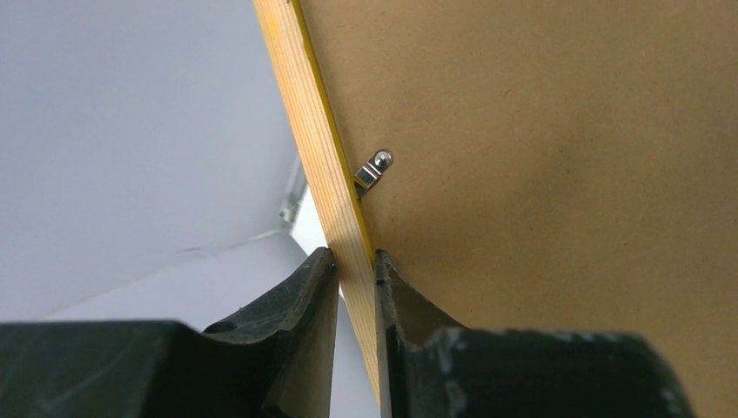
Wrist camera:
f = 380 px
For the spot at (527, 272) and the spot at (69, 316), whose distance to the camera is larger?
the spot at (69, 316)

What distance is the spot at (599, 322) from the camera at in millimetres?
144 millimetres

How far is the spot at (218, 245) from where the picture was taken in millimetres?
636 millimetres

How far is the spot at (69, 316) to the spot at (696, 340) in millimetres?
638 millimetres

If I'm looking through this camera, how far away is the spot at (211, 247) in millimetres?
629 millimetres

Estimate depth: the spot at (372, 134). [millimetres]
141 millimetres

What is the distance between the spot at (211, 247) and the spot at (372, 134), measured point to point in millimetres?
560 millimetres

